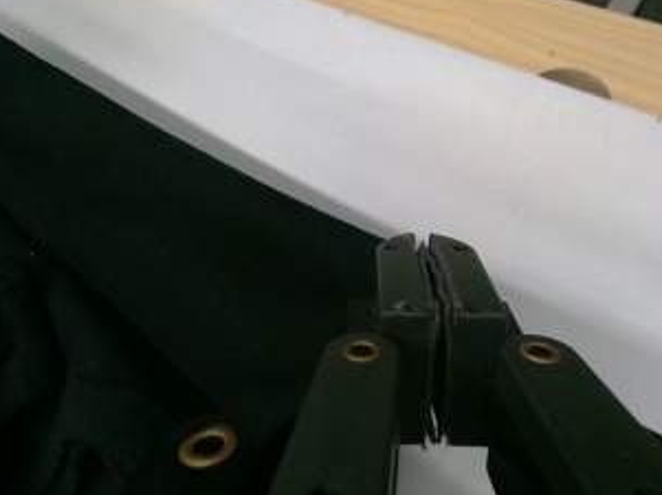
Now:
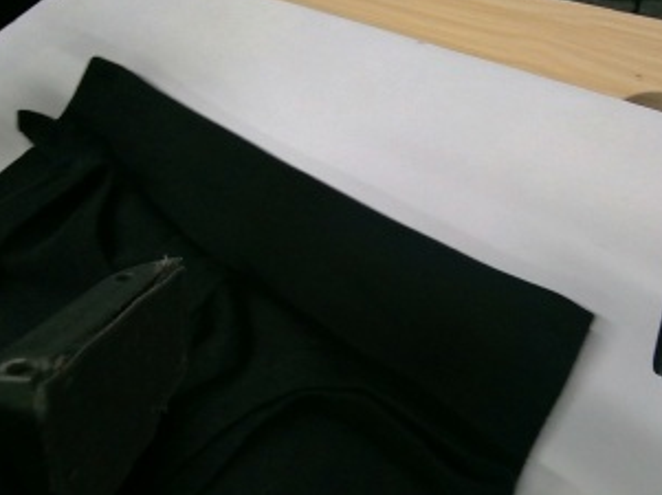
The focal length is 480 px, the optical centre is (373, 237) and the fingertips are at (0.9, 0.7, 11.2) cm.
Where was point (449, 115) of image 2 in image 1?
[373, 87]
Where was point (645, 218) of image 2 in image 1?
[552, 186]
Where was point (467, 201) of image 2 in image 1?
[387, 172]
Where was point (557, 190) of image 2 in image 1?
[474, 161]
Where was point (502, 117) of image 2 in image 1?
[424, 90]
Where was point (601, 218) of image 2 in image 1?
[513, 187]
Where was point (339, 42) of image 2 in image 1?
[263, 12]
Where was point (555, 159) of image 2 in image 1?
[473, 131]
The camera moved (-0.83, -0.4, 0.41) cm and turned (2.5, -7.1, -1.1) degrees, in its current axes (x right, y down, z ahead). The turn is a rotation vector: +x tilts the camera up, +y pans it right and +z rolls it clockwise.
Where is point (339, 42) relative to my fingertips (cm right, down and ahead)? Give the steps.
Same point in image 1: (263, 12)
Lens distortion: small, but there's too little parallax to triangulate reliably
Estimated depth: about 33.1 cm
Right of the camera = (x - centre x) * depth / focal length = (339 - 373) * 33.1 / 480 = -2.3 cm
Down from the camera = (y - centre y) * depth / focal length = (42 - 237) * 33.1 / 480 = -13.4 cm
From the fingertips = (right, down, depth) - fingertips = (-2.3, -13.4, 33.1) - (0.9, 0.7, 11.2) = (-3.2, -14.1, 21.9) cm
Between the fingers? no
